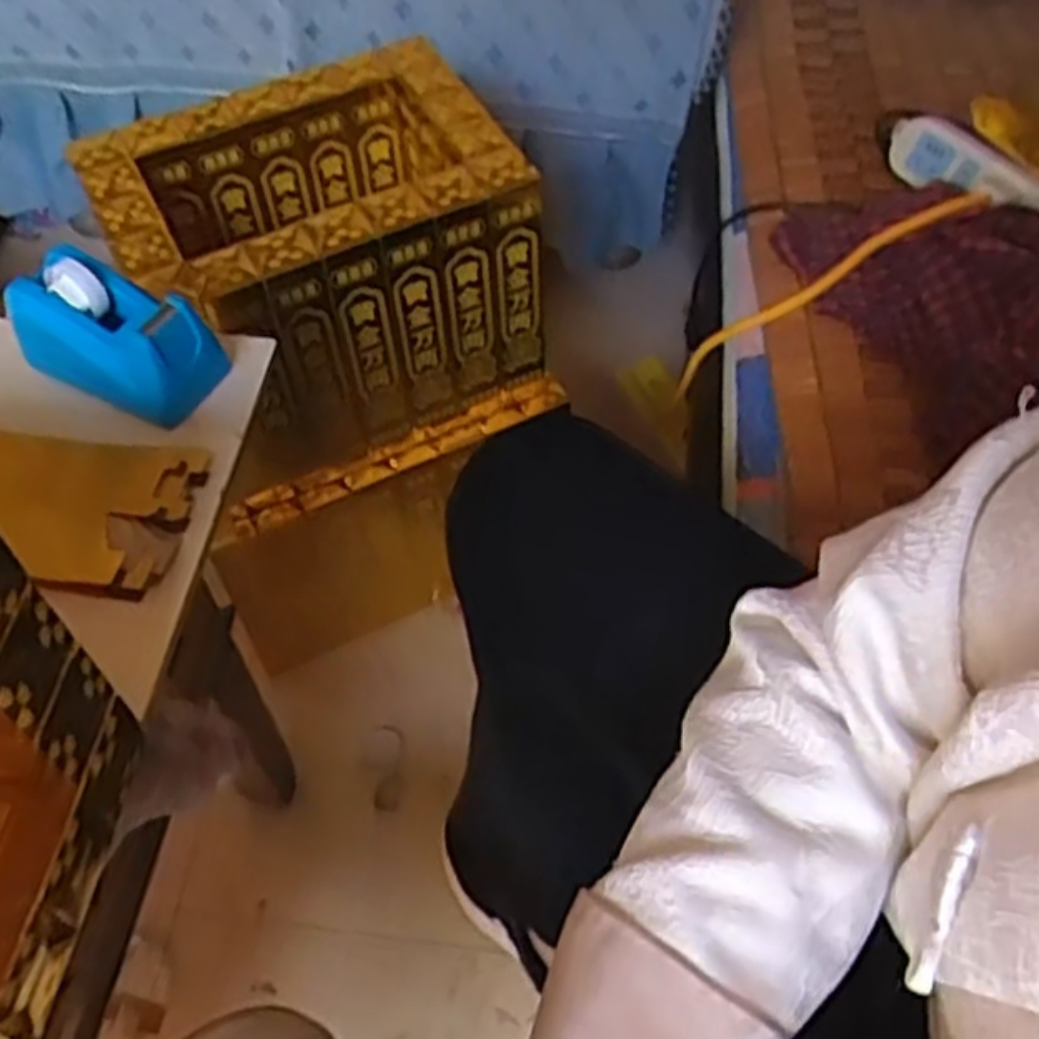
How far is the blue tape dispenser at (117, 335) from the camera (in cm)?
56.8
